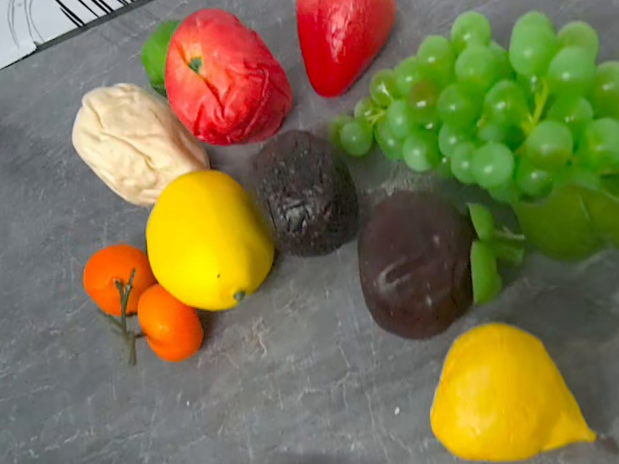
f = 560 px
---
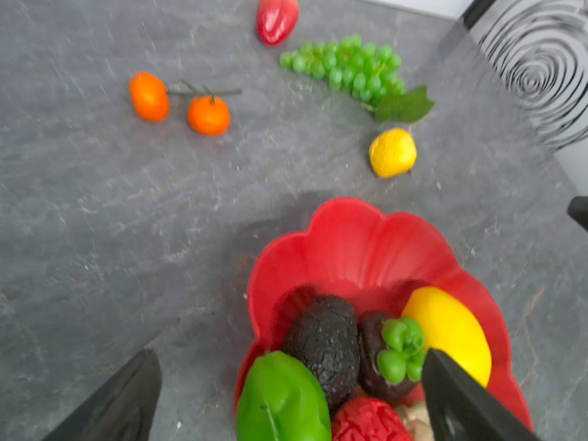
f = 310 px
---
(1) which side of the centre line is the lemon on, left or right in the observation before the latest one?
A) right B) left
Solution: A) right
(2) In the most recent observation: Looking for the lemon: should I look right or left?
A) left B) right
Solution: B) right
